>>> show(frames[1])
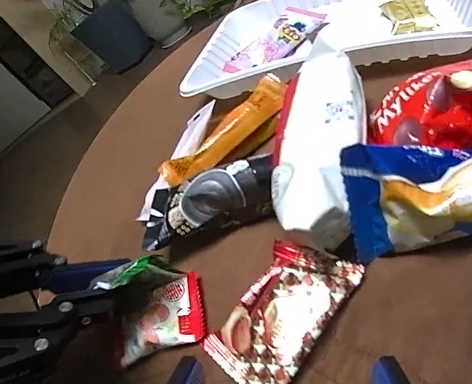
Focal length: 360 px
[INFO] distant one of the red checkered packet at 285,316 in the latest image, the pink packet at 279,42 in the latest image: The pink packet.
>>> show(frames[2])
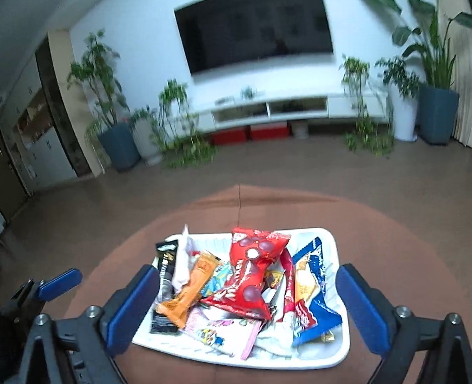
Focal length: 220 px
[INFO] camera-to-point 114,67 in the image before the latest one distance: 2267 millimetres.
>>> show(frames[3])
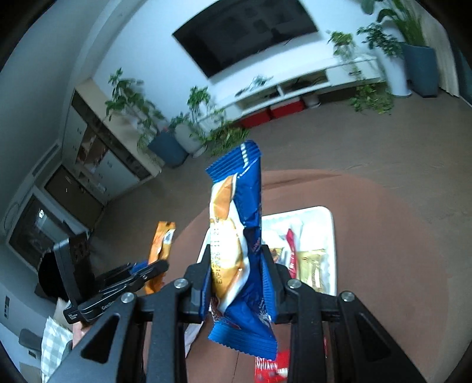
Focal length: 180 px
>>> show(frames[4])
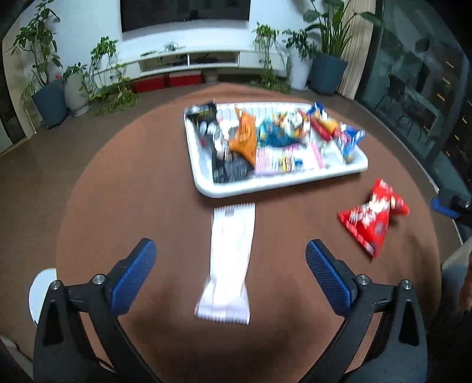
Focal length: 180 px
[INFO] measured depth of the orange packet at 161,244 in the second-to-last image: 266 millimetres.
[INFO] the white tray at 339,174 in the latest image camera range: 223 millimetres.
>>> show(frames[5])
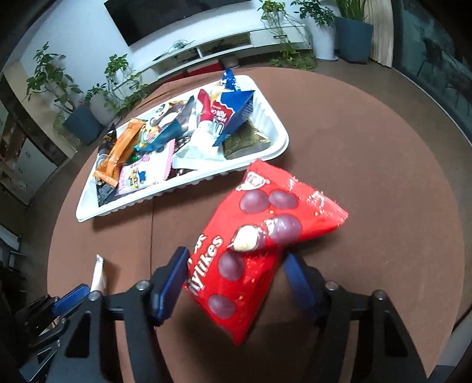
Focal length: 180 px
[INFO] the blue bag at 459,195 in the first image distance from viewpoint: 119 millimetres.
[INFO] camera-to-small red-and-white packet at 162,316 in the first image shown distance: 189 millimetres.
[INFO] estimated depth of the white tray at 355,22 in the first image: 312 millimetres.
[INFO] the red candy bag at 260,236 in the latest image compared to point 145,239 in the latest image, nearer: The red candy bag at 260,236 in the latest image.
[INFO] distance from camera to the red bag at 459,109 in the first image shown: 145 millimetres.
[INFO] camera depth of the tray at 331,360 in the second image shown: 144 millimetres.
